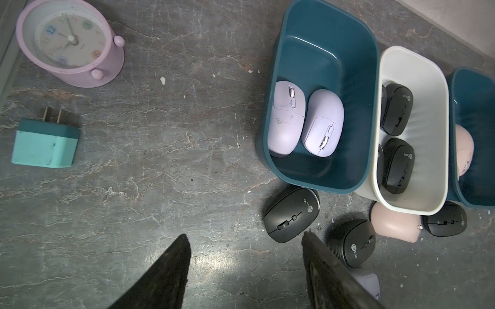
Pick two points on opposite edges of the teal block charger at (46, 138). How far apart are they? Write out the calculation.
Physical size ≈ 4.5 cm
Edges: (42, 166), (49, 122)
Size in the image = sqrt((49 - 42)^2 + (166 - 122)^2) = 45 px
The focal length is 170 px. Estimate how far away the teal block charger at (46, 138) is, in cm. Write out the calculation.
Depth = focal length * physical size / size in the image = 170 * 4.5 / 45 = 17.0 cm
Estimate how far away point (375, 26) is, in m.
0.36
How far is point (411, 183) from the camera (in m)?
0.33
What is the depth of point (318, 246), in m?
0.08
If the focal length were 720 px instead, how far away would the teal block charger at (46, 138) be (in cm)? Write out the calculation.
Depth = focal length * physical size / size in the image = 720 * 4.5 / 45 = 72.0 cm
